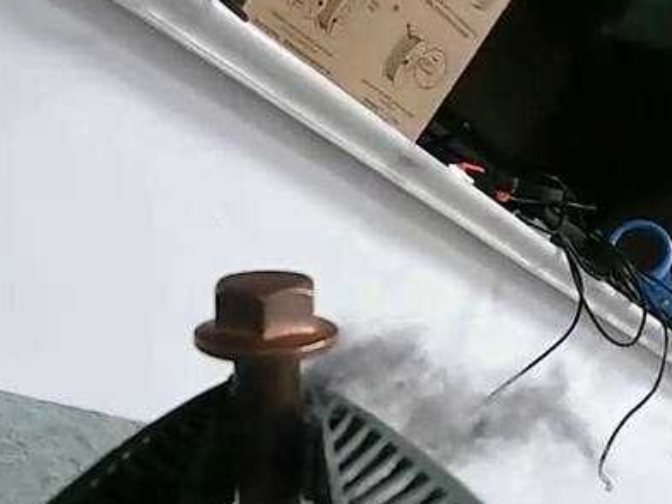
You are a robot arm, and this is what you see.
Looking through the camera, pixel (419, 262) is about 0.612 metres away.
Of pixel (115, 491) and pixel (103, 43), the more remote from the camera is pixel (103, 43).
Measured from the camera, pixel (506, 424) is 0.768 metres away.
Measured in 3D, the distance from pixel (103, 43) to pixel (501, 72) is 0.586 metres.
